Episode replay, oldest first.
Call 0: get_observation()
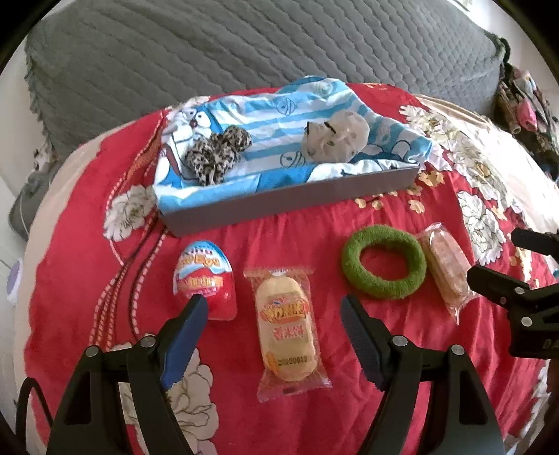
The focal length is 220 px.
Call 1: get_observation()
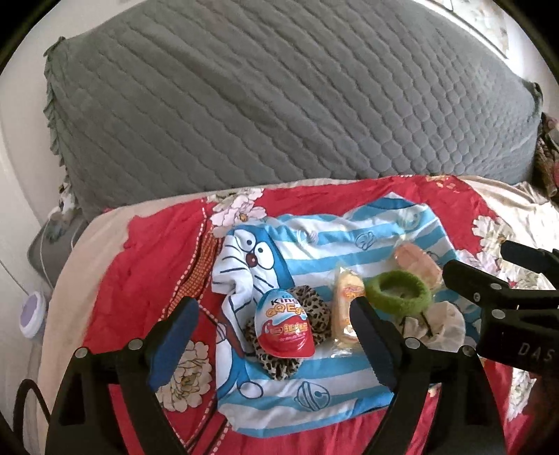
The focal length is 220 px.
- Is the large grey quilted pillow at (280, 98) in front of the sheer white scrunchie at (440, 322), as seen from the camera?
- No
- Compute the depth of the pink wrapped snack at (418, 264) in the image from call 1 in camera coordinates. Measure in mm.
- Roughly 230 mm
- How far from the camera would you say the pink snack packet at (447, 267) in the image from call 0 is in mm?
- Roughly 154 mm
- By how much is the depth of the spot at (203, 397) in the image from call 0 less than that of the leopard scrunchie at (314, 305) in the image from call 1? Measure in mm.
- 95 mm
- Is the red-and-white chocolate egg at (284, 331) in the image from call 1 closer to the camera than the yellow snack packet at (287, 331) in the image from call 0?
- No
